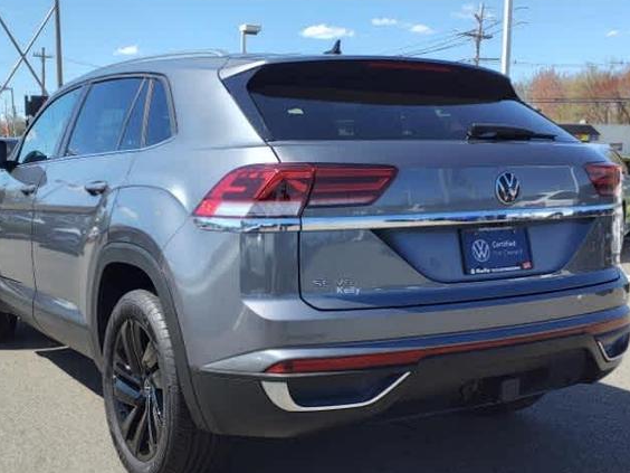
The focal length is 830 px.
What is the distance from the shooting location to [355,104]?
3.19m

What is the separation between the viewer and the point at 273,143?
2852 mm

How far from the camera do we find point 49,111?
4.99m

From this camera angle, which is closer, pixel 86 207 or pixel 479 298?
pixel 479 298

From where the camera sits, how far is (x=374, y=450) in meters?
3.90

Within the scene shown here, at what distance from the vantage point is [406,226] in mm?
2869

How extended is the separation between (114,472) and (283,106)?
1758 mm

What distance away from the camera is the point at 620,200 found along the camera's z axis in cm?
365

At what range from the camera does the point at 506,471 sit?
12.0ft

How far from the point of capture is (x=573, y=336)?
3.23 m

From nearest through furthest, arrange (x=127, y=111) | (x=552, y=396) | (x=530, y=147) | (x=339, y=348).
(x=339, y=348), (x=530, y=147), (x=127, y=111), (x=552, y=396)

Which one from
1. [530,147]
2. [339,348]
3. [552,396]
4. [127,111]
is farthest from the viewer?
[552,396]

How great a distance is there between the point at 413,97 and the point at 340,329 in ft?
3.69

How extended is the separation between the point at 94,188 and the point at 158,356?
3.16 feet

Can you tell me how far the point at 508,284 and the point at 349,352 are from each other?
0.74 m

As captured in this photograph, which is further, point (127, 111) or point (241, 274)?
point (127, 111)

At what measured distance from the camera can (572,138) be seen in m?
3.73

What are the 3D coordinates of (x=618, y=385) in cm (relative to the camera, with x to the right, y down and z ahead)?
(183, 90, 505)

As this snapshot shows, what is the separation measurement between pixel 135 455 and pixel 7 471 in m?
0.62

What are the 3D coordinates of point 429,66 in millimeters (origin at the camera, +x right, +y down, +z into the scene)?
(477, -709, 3536)

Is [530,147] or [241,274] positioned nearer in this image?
[241,274]

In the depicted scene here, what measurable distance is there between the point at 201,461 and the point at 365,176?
1.29m

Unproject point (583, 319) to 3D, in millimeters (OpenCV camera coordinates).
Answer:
(1053, 326, 3285)
